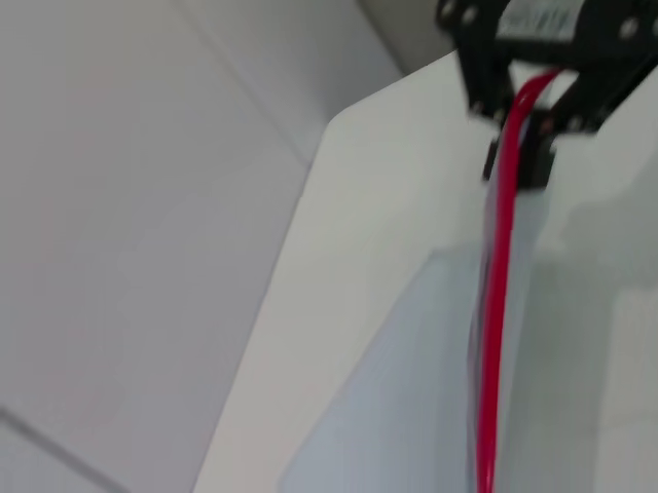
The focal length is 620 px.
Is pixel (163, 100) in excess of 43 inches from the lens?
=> No.
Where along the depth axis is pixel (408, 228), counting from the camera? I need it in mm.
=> 414
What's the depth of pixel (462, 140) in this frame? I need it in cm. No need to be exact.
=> 44
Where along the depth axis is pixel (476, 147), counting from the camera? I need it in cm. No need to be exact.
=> 42
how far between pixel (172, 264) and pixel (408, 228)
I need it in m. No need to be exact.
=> 0.16
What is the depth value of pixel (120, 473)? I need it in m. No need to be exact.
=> 0.37
